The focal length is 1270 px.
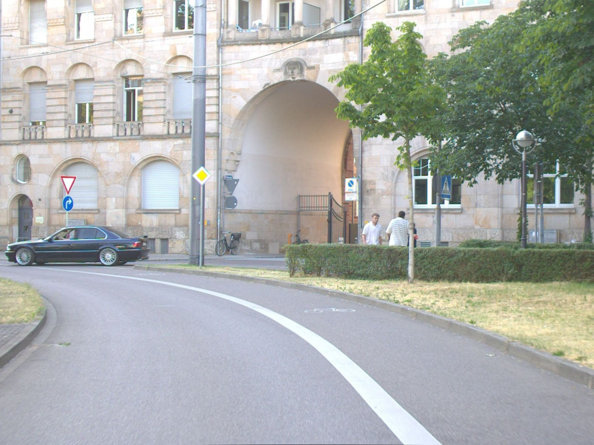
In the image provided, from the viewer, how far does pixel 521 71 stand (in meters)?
28.2

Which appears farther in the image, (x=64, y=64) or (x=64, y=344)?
(x=64, y=64)

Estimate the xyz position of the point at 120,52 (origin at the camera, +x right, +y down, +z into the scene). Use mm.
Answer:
(-8474, -8128, 61198)

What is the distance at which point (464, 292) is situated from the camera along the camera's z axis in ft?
90.1

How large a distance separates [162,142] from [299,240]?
27.7 ft

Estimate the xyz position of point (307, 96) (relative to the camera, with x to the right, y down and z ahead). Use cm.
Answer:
(51, -581, 5899)

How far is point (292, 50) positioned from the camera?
57382 millimetres

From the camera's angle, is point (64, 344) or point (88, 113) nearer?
point (64, 344)

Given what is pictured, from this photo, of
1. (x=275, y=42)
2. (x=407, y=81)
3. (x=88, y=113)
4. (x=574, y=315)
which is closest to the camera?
(x=574, y=315)

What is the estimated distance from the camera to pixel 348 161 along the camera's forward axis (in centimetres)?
6686

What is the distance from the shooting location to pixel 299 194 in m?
62.7

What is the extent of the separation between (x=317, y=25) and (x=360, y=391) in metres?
44.9

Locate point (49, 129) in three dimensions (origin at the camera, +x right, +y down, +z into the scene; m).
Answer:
(-12.43, -4.67, 64.09)

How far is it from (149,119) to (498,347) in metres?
53.0

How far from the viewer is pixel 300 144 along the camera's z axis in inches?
2458

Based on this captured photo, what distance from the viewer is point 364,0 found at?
190ft

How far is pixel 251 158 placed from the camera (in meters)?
58.4

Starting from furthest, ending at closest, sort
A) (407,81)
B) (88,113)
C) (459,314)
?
(88,113), (407,81), (459,314)

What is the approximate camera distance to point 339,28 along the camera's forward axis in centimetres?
5854

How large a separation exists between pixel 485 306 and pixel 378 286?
5758 millimetres

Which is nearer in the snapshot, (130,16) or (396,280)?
(396,280)

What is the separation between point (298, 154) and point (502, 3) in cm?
1227

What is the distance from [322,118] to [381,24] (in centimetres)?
916
